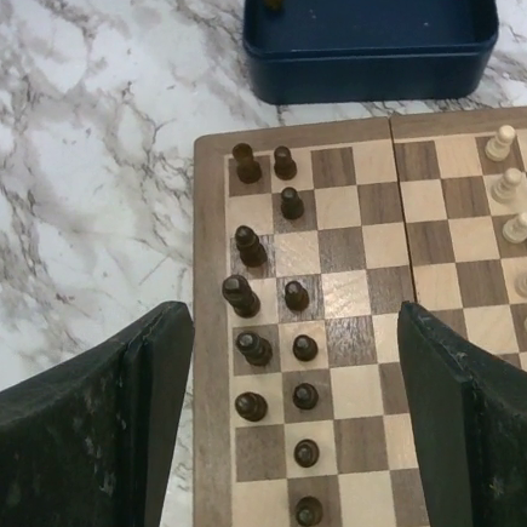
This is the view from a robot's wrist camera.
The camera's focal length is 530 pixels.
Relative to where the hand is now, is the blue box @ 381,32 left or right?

right

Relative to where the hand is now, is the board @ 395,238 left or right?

right

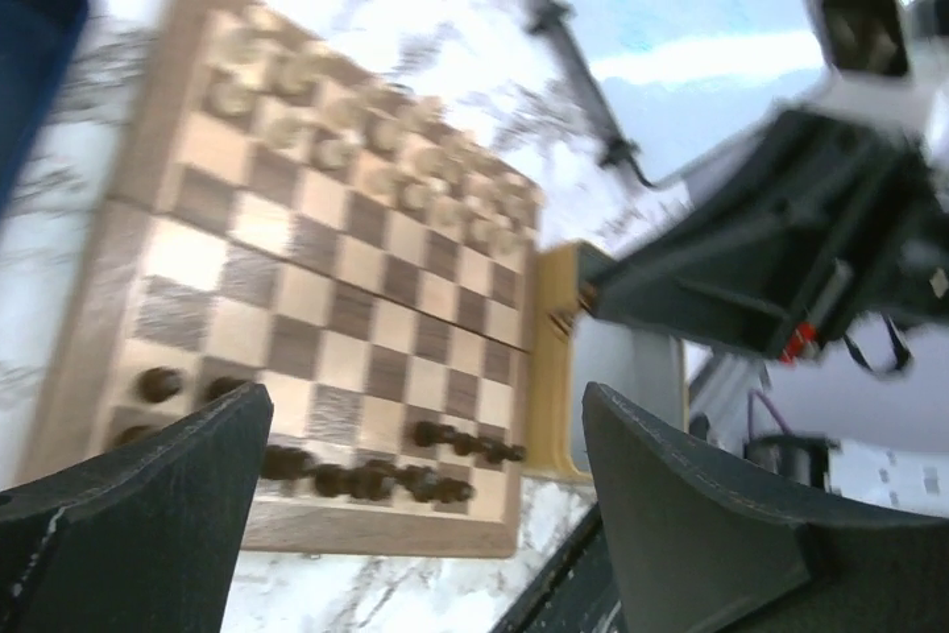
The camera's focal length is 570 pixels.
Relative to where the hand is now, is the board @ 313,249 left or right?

left

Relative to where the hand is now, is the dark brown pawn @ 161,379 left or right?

left

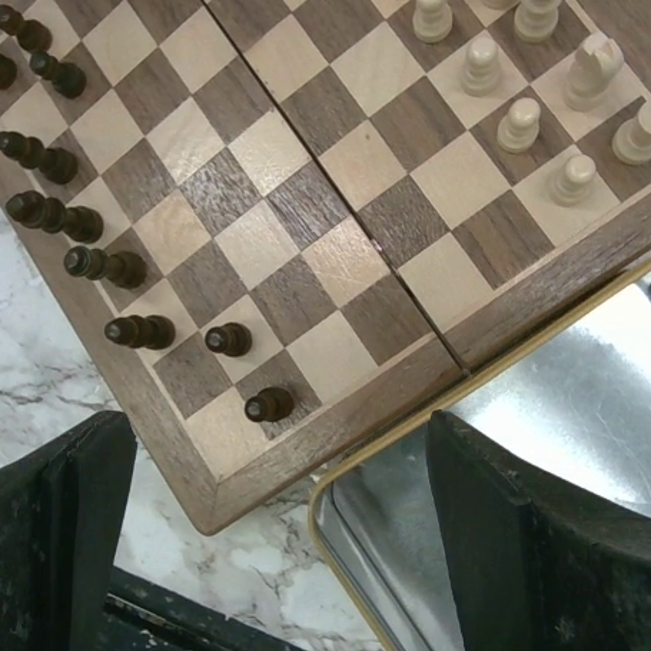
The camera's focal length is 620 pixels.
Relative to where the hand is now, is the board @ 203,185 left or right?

left

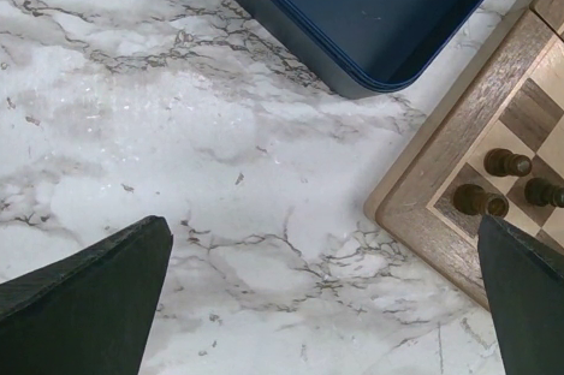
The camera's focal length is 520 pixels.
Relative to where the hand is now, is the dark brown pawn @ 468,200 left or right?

right

